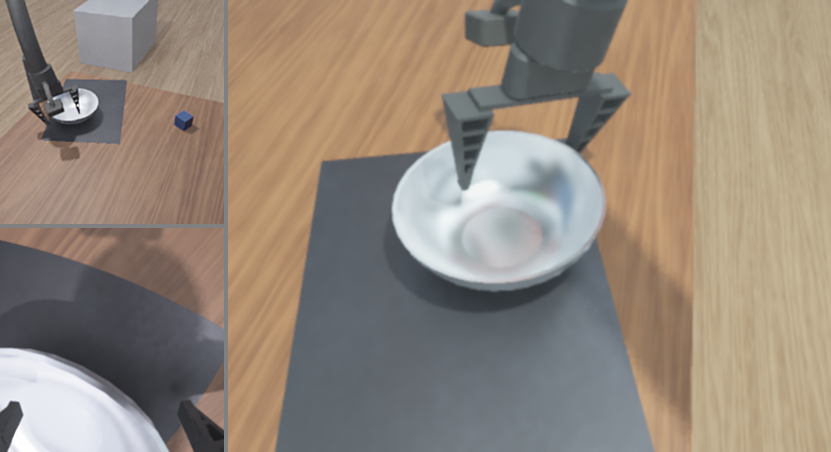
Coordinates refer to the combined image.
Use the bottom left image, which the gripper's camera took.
<question>I need to know if the bowl near x=62, y=430 is closer than 8 cm to the camera. Answer yes or no.</question>
<answer>no</answer>
<question>Say whether the spot at pixel x=24, y=430 sits closer to the lens than the spot at pixel x=124, y=275 does. Answer yes or no.</question>
<answer>no</answer>
<question>I'm trying to tell which is farther from the camera, the spot at pixel x=72, y=413 or the spot at pixel x=173, y=241.</question>
<answer>the spot at pixel x=72, y=413</answer>
<question>Can you tell if the spot at pixel x=43, y=264 is more than 17 cm away from the camera? Answer yes or no.</question>
<answer>no</answer>
<question>What's the straight distance from the spot at pixel x=36, y=423 over to the bowl near x=62, y=430?</question>
<answer>2.5 cm</answer>
<question>Next: the spot at pixel x=197, y=373 or the spot at pixel x=36, y=423, which is closer to the camera?</question>
<answer>the spot at pixel x=197, y=373</answer>
